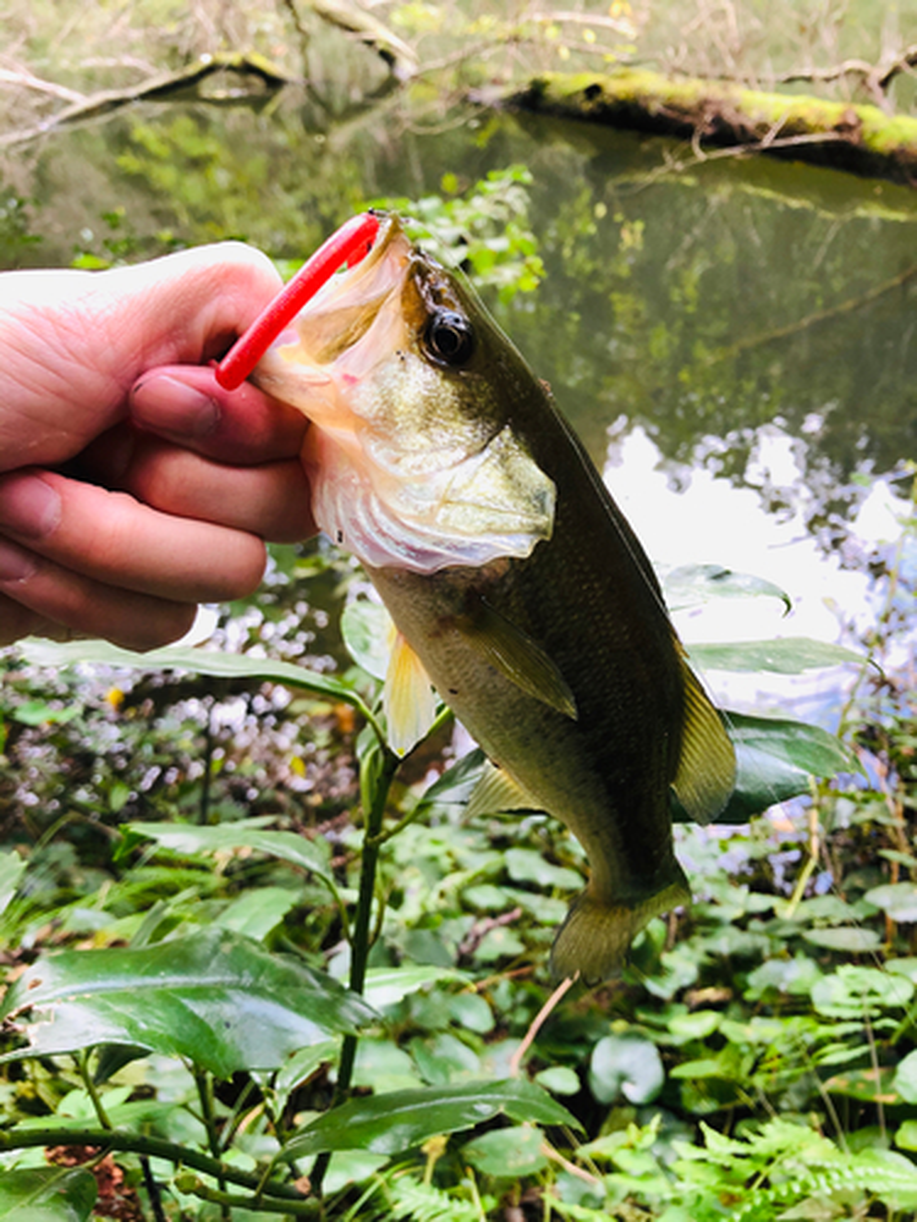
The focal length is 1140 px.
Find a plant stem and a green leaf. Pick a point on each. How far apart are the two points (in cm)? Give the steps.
Plant stem: at (360, 934), depth ≈ 34.3 cm
Green leaf: at (187, 663), depth ≈ 33.9 cm
Offset across the image ≈ 9.7 cm
Depth offset = 34.3 - 33.9 = 0.4 cm
Total distance = √(offset across the image² + depth offset²) = √(9.7² + 0.4²) = 9.7 cm
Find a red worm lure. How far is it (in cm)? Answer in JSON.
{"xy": [297, 296], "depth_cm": 26.5}
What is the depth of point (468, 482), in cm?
27.9
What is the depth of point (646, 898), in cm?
34.3
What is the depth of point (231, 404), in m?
0.291
